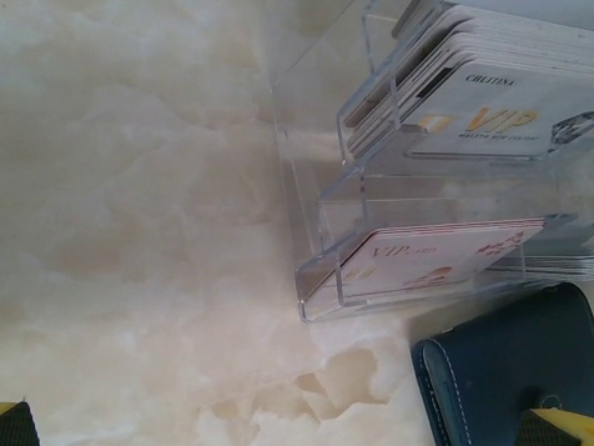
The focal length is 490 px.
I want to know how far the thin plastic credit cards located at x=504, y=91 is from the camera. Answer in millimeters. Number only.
146
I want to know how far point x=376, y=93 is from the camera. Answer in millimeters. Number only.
155
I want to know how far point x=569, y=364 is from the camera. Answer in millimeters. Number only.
241
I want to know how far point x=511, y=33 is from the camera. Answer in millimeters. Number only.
137
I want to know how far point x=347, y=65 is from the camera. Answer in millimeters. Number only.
239
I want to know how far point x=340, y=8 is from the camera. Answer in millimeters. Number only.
244
